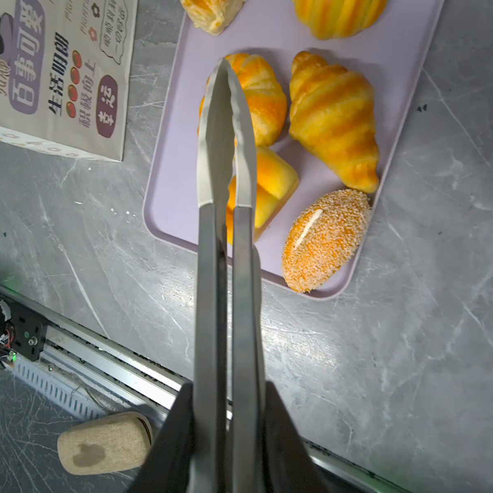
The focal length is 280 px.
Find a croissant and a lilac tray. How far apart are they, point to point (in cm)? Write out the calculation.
Croissant: at (332, 110), depth ~ 25.6 cm
Lilac tray: at (384, 52), depth ~ 28.2 cm
Difference in the image plane ~ 9.2 cm
Depth difference = 28.2 - 25.6 = 2.6 cm
Straight-line distance = sqrt(difference in the image plane**2 + depth difference**2) = sqrt(9.2**2 + 2.6**2) = 9.6 cm
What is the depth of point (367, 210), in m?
0.266
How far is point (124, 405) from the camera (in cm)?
40.5
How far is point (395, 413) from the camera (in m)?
0.296
